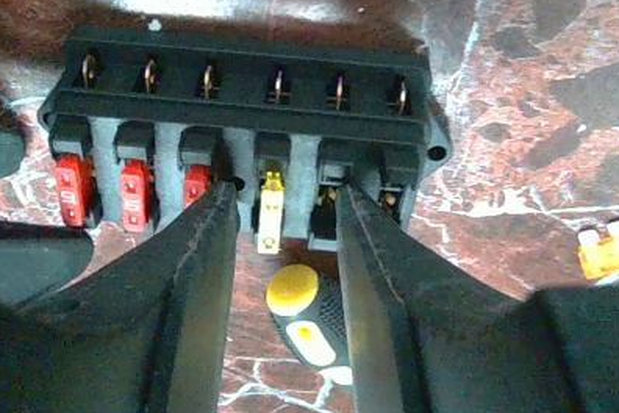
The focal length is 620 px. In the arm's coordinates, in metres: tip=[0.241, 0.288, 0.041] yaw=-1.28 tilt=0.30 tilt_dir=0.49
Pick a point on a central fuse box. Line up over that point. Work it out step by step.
Central fuse box: pixel (257, 93)
Going straight down, the gripper lands at: (267, 195)
Gap right in the picture ≈ -0.003 m
Gap up in the picture ≈ 0.021 m
Picture right, in the arm's axes = (cos(yaw), sin(yaw)) = (cos(-1.28), sin(-1.28)) = (0.287, -0.958)
Picture up, in the arm's axes = (-sin(yaw), cos(yaw)) = (0.958, 0.287)
Move = gap right * picture right + gap up * picture up = -0.003 * (0.287, -0.958) + 0.021 * (0.958, 0.287) = (0.019, 0.009) m
Goal = tip + move = (0.241, 0.288) + (0.019, 0.009) = (0.260, 0.297) m
Length of the move = sqrt(0.019^2 + 0.009^2) = 0.021 m
Lined up before moving (within 0.02 m)? 0.021 >= 0.02, so no
